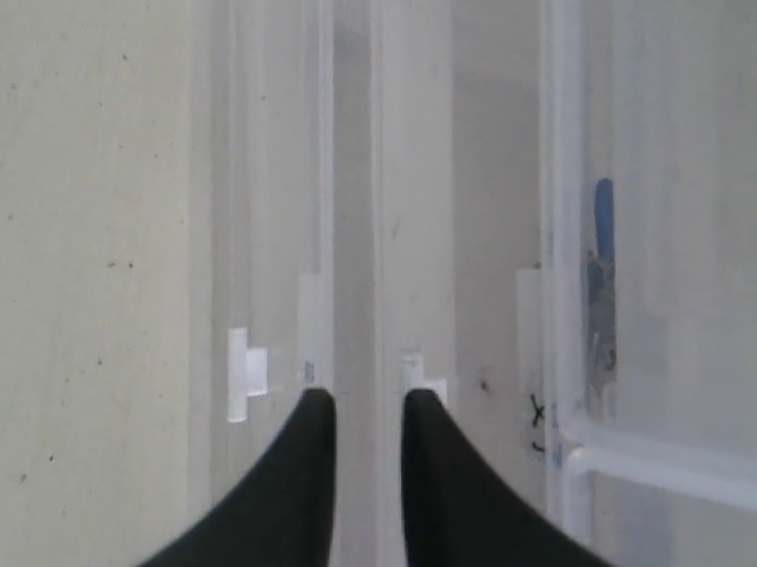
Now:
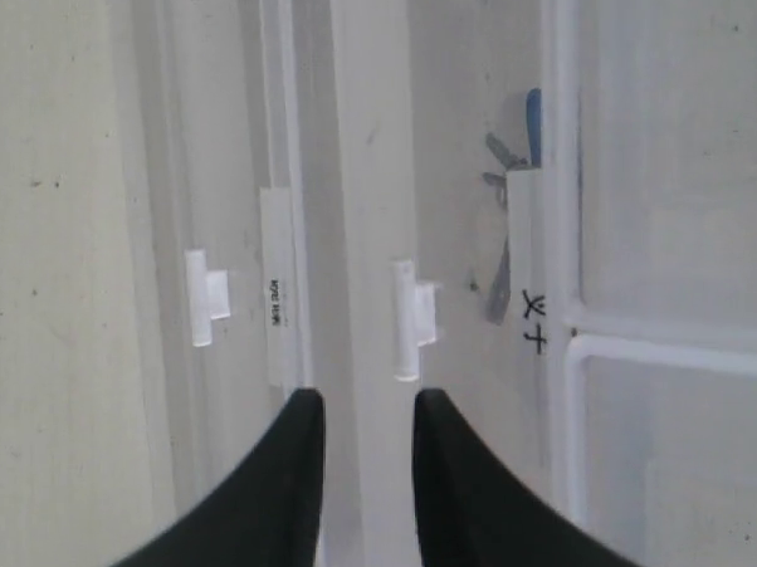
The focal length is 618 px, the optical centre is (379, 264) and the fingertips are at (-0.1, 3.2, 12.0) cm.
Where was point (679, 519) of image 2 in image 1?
out of view
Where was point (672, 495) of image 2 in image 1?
out of view
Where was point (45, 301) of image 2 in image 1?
[108, 370]
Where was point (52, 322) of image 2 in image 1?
[112, 390]
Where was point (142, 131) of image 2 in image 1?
[212, 217]
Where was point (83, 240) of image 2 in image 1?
[148, 316]
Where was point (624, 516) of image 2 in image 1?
out of view
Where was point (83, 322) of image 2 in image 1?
[140, 392]
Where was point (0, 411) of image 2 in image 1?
[55, 471]
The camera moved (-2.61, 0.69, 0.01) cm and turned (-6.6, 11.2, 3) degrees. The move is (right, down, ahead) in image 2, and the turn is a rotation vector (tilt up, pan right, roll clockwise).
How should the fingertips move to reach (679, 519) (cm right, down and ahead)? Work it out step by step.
Same point in image 1: out of view, so can't triangulate
Depth by eye ≈ 13.4 cm
Right of the camera = (x - centre x) × depth / focal length = (679 - 379) × 13.4 / 618 = 6.5 cm
Down from the camera = (y - centre y) × depth / focal length = (519 - 264) × 13.4 / 618 = 5.5 cm
Offset = (right, down, depth) - fingertips = (6.5, 5.5, 13.4) - (-0.1, 3.2, 12.0) = (6.6, 2.3, 1.4) cm
Between the fingers? no
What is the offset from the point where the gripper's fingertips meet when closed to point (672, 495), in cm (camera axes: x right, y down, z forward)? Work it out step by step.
Same point in image 1: out of view, so can't triangulate
Depth by eye ≈ 13.4 cm
Right of the camera = (x - centre x) × depth / focal length = (672 - 379) × 13.4 / 618 = 6.4 cm
Down from the camera = (y - centre y) × depth / focal length = (495 - 264) × 13.4 / 618 = 5.0 cm
Offset = (right, down, depth) - fingertips = (6.4, 5.0, 13.4) - (-0.1, 3.2, 12.0) = (6.5, 1.8, 1.4) cm
Between the fingers? no
